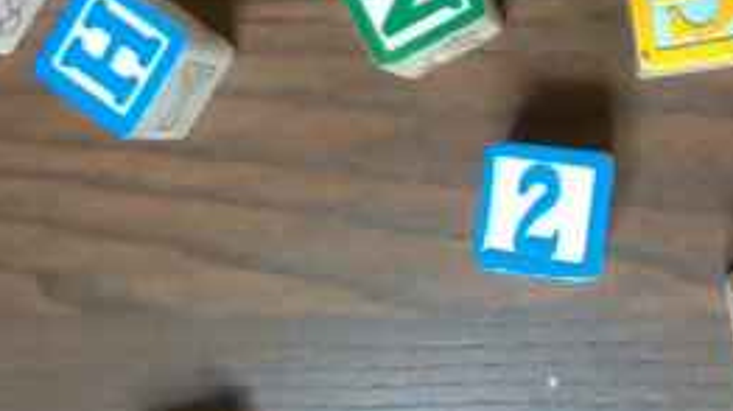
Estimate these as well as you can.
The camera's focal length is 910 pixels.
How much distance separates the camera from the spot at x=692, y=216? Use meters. Close to 0.227 m.
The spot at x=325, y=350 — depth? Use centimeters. The depth is 25.5 cm.
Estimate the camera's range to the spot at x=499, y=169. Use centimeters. 21.0 cm, roughly.
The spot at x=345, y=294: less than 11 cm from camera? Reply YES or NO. NO
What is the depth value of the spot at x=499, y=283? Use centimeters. Approximately 24.1 cm.
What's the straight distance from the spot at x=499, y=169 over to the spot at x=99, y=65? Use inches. About 3.9 in apart.
